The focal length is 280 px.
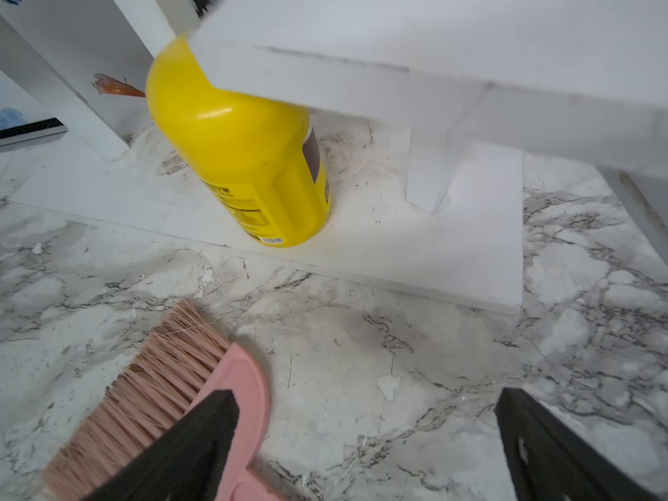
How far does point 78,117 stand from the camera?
25.7cm

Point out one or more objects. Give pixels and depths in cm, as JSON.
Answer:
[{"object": "pink brush", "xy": [163, 368], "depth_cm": 20.2}]

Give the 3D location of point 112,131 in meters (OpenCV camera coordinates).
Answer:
(-0.203, -0.103, 0.277)

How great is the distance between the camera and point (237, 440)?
0.178m

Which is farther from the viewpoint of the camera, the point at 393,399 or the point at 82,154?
the point at 82,154

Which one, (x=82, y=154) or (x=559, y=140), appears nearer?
(x=559, y=140)

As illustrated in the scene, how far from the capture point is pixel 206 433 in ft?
0.275

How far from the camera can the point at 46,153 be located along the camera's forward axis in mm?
333

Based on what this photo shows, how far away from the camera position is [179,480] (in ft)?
0.242

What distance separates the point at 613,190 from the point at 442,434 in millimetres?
224

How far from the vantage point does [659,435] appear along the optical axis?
0.145 m

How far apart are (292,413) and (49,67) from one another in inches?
11.53

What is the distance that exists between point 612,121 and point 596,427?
0.179m

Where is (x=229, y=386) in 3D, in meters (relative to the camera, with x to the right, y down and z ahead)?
(-0.067, 0.083, 0.191)

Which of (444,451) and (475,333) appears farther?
(475,333)

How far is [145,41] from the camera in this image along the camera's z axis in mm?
159

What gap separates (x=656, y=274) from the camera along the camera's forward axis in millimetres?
179

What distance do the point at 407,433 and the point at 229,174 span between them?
0.557ft
